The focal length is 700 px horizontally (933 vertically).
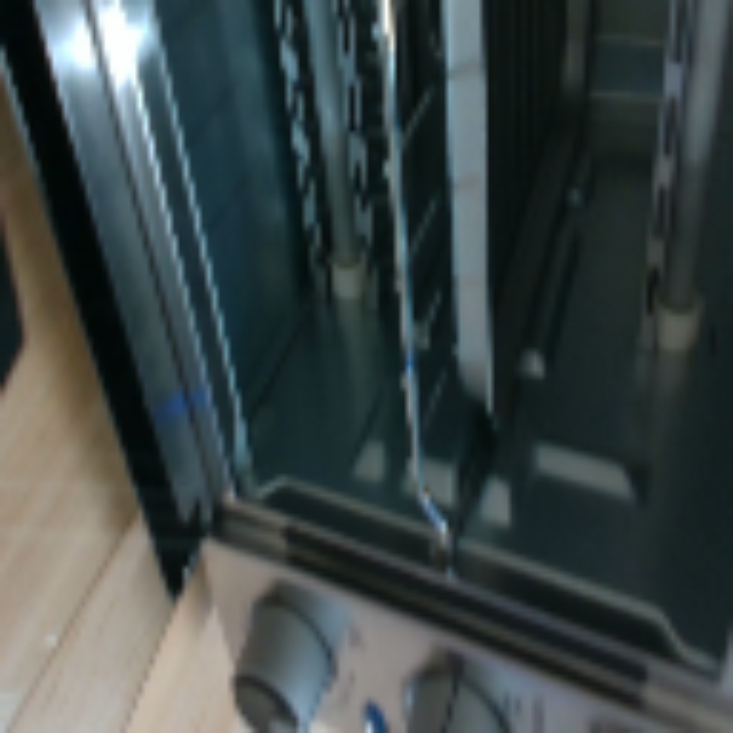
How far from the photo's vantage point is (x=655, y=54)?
0.36 m

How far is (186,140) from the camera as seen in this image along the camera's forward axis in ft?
0.71

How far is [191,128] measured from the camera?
8.63 inches

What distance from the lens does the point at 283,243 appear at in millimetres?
283

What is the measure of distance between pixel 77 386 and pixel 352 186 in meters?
0.12

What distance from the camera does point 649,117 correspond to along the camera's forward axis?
35.9cm

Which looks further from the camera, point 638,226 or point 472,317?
point 638,226

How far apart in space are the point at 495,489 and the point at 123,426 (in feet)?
0.40

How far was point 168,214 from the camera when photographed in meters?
0.21

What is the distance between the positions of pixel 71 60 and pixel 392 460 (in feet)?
0.46

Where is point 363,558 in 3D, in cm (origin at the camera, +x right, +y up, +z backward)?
(-0.1, -4.9, -24.0)

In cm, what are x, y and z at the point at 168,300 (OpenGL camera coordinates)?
(-6.1, 1.5, -21.9)

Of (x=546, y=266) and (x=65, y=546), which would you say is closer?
(x=65, y=546)

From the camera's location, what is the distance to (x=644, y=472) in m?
0.24

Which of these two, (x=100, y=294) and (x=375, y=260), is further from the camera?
(x=375, y=260)

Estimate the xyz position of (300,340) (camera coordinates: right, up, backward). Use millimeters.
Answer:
(-28, 7, -295)

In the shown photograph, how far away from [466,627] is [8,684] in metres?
0.14

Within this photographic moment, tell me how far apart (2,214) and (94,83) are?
0.04m

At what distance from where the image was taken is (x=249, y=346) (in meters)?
0.27

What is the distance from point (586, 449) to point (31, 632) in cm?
18.3

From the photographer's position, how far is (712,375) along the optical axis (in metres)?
0.26
